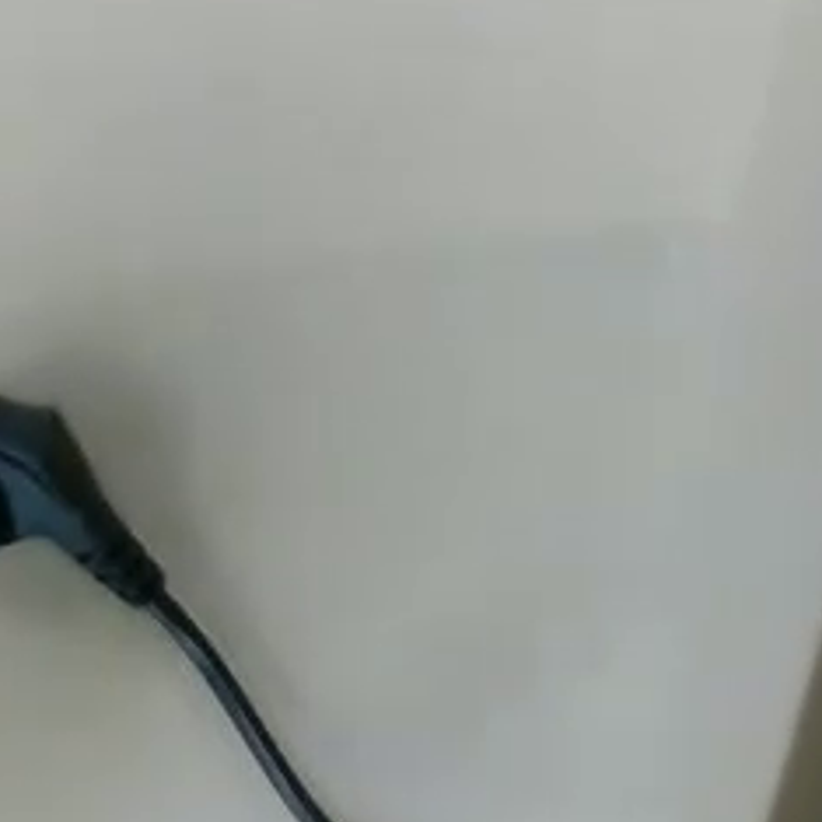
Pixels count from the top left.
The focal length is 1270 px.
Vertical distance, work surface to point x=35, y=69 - 0.0 inches
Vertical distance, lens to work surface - 12.4 inches
